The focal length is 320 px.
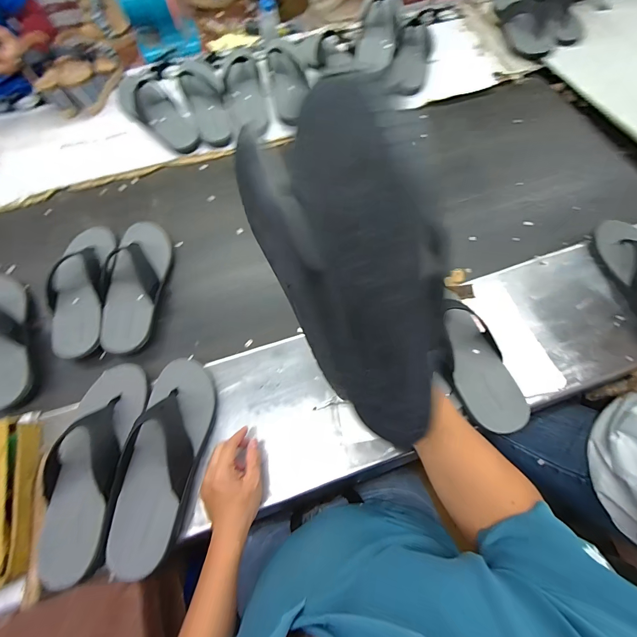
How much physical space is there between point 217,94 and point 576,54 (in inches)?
38.68

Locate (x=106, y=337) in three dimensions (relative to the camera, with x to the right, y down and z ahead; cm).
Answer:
(-37.7, 3.4, 57.4)

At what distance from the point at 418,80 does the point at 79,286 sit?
978 millimetres

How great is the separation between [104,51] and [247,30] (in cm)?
46.0

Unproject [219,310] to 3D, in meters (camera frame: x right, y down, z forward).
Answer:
(-0.194, -0.017, 0.629)

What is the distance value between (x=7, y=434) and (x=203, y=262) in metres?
0.409

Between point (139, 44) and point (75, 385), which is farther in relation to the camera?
point (139, 44)

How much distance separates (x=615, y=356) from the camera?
0.540 metres

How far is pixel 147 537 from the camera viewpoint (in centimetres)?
42.0

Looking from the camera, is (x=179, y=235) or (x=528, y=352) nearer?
(x=528, y=352)

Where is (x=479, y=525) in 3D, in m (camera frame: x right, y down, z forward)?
(0.159, 0.204, 0.319)

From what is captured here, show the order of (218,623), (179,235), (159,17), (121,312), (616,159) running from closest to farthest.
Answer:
(218,623) → (121,312) → (179,235) → (616,159) → (159,17)

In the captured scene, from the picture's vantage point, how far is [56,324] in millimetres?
589

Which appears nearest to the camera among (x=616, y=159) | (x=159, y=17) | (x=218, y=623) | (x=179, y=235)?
(x=218, y=623)

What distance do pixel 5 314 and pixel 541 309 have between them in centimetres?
98.9

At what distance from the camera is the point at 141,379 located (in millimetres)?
543

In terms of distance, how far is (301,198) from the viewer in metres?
0.267

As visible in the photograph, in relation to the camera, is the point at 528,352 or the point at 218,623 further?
the point at 528,352

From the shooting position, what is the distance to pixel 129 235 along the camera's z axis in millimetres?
672

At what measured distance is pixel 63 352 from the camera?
1.850 feet

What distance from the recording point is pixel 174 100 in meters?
0.803

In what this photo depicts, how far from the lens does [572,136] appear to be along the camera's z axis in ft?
2.731

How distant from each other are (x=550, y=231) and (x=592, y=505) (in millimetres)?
523
